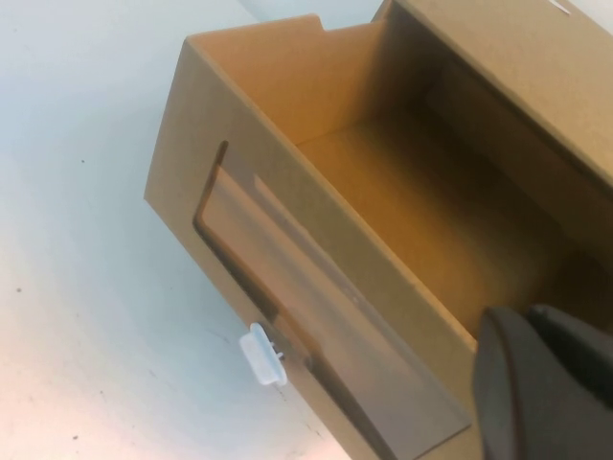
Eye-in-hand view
point 272,406 z distance from camera (inches) ... 19
distance camera to point 451,418 (inches) ... 10
depth separation point 391,310 to point 498,169 (inches) ... 11
point 35,384 range from camera (inches) ... 16
sensor-to-point 391,425 distance (inches) ... 12
estimated depth of point 303,261 (inches) ... 12
